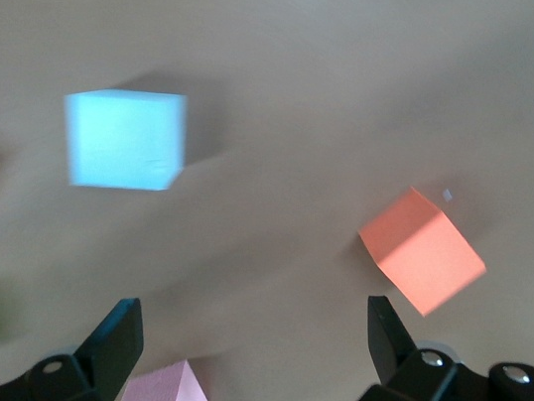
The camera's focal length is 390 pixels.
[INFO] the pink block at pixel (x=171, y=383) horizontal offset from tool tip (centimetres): 9 left
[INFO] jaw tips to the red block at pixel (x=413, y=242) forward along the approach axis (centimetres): 12
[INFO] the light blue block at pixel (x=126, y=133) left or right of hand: left
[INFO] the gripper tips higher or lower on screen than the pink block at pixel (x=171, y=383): higher
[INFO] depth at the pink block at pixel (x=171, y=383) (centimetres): 35
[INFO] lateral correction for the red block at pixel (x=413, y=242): right
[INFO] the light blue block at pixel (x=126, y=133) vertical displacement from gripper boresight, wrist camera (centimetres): 7 up
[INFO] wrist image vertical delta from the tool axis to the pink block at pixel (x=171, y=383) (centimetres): 16 down
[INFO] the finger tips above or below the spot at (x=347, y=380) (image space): above
